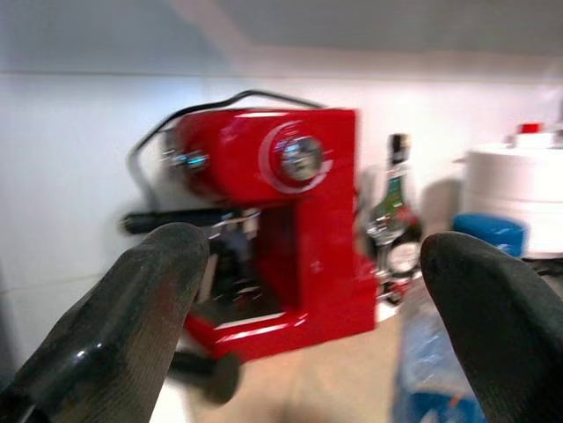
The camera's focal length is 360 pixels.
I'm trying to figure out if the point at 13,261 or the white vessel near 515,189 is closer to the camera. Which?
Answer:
the point at 13,261
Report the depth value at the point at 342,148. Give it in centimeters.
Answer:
Close to 39.0cm.
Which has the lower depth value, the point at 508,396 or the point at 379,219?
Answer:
That would be the point at 508,396.
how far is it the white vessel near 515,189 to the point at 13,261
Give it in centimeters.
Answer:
About 73.3cm, straight-line.
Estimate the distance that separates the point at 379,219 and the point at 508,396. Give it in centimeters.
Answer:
I'd say 52.3cm.
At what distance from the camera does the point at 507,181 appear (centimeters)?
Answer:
Its depth is about 55.5cm.
